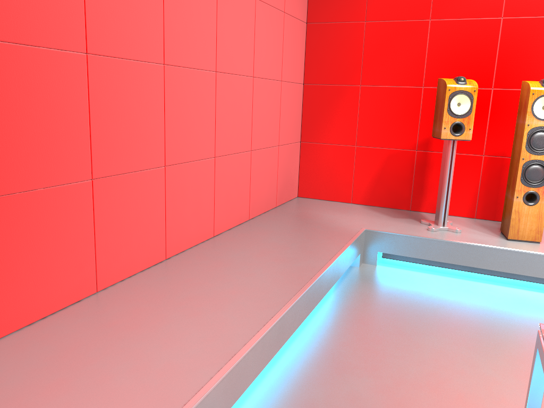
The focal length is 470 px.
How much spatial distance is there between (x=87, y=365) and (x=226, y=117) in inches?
70.3

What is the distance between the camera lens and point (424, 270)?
10.6 feet

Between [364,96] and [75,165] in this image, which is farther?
[364,96]

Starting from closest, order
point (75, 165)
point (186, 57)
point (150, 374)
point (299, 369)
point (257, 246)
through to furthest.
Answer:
point (150, 374)
point (75, 165)
point (299, 369)
point (186, 57)
point (257, 246)

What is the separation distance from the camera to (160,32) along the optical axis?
2239mm

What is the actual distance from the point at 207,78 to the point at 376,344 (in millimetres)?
1678

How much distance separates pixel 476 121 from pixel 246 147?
1.79 m

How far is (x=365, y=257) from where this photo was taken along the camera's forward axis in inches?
131

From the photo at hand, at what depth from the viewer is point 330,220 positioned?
138 inches

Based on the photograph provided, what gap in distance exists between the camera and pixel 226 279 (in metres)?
2.27

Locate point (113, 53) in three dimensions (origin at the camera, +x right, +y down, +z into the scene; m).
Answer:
(-0.66, -0.63, 1.97)

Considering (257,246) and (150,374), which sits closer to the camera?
(150,374)

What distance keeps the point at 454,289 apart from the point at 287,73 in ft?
6.66

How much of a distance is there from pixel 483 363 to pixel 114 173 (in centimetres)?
183

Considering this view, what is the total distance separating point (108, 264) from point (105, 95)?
74 centimetres

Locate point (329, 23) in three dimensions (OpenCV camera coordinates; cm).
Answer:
(47, -150, 391)

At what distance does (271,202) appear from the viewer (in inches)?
147

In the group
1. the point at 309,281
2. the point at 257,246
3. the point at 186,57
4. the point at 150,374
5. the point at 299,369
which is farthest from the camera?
the point at 257,246

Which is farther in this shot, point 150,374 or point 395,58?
point 395,58

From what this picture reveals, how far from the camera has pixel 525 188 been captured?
3.05 metres

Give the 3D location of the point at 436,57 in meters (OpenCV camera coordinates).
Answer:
(1.27, -1.13, 3.63)

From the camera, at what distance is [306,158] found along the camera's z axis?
420cm

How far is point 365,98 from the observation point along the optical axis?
3899mm
